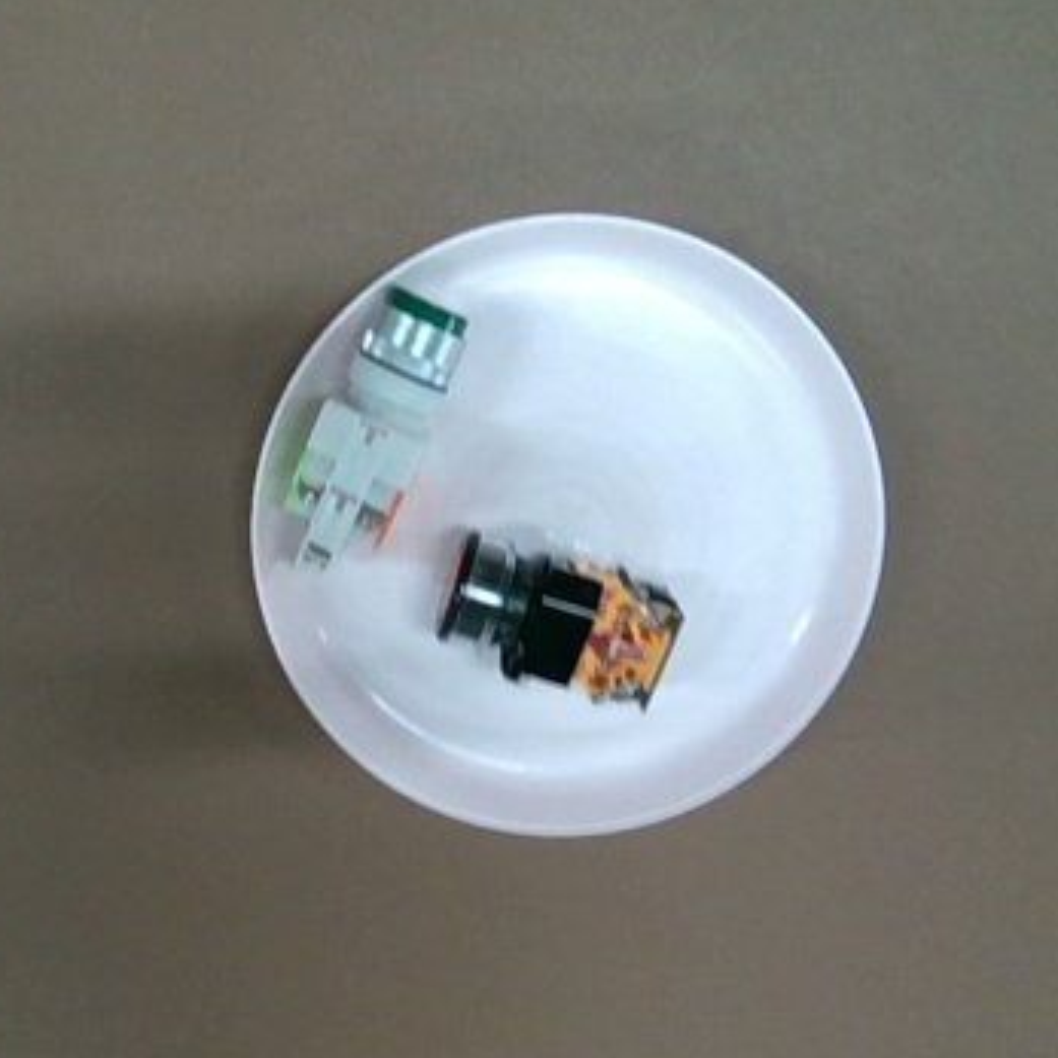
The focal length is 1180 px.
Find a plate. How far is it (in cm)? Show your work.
Location: (650, 413)
Endpoints: (251, 524), (882, 524)
Apparent size = 882 - 251 = 631 px
Physical size ≈ 18.5 cm
Depth = focal length * physical size / apparent size = 1180 * 18.5 / 631 = 34.6 cm
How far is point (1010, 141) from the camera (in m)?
0.32
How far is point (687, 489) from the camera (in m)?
0.35
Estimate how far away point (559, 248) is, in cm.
32.8
